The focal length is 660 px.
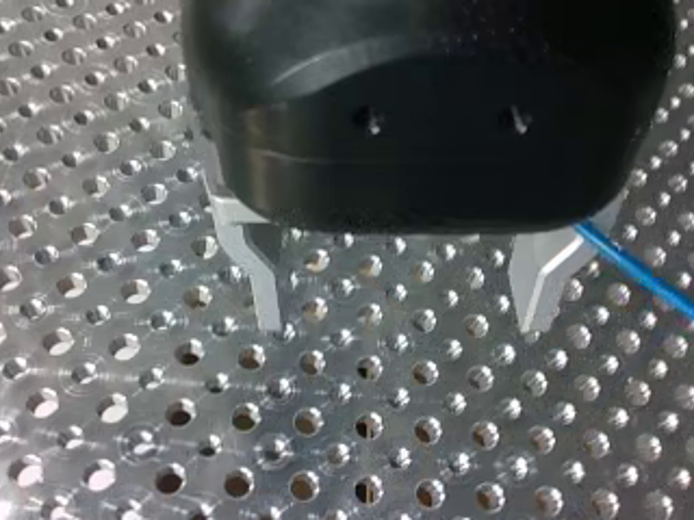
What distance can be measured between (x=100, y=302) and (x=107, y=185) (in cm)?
4.7

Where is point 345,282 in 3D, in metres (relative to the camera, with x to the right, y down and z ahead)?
(0.000, 0.008, 0.240)

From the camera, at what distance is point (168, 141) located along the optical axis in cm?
25.5

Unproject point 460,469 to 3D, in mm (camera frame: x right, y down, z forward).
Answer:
(37, 69, 214)

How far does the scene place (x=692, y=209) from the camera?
0.289 m

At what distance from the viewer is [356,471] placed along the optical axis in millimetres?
207

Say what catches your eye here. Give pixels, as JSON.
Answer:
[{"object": "cable", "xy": [690, 315]}]

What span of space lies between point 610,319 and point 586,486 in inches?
2.63

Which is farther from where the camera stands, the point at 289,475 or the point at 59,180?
the point at 59,180

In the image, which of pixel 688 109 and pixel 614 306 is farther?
pixel 688 109

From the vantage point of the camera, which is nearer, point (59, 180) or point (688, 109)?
point (59, 180)

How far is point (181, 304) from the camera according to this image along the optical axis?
0.224 metres

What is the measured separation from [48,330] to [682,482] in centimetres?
21.9

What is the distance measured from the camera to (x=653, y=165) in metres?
0.301

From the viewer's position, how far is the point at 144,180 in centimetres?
24.5

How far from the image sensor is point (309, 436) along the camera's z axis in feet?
0.689

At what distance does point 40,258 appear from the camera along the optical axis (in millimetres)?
224

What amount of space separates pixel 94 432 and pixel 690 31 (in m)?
0.346
